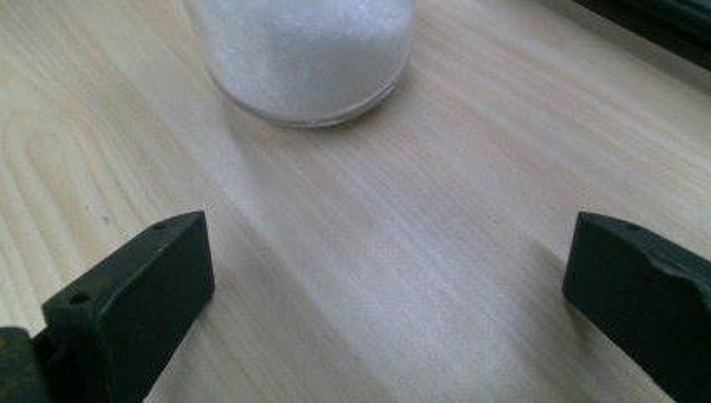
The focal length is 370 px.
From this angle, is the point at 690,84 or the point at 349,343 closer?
the point at 349,343

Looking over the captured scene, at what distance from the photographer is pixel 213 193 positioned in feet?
0.499

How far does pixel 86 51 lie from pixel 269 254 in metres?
0.157

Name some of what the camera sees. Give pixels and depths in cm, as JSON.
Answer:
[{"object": "white jar", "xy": [306, 56], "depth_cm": 12.6}]

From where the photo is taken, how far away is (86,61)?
0.618ft

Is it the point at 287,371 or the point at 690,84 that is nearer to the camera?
the point at 287,371

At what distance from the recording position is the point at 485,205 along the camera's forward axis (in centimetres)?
15.0

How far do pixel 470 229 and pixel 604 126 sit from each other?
8.7 centimetres

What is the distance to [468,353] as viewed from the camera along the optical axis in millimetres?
124

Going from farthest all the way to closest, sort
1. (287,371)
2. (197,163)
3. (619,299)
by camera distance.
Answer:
1. (197,163)
2. (287,371)
3. (619,299)

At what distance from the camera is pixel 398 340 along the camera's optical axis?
0.126 meters

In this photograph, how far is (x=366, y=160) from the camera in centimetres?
16.0

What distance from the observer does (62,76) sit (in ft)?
0.602

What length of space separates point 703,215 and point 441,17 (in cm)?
15.4

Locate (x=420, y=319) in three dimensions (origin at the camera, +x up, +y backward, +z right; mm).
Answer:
(-42, -129, 23)

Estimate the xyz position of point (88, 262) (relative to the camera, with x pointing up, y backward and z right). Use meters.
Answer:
(-0.024, -0.138, -0.102)

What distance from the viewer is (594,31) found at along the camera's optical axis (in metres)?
0.197

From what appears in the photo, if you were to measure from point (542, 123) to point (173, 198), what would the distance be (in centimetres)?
16.8
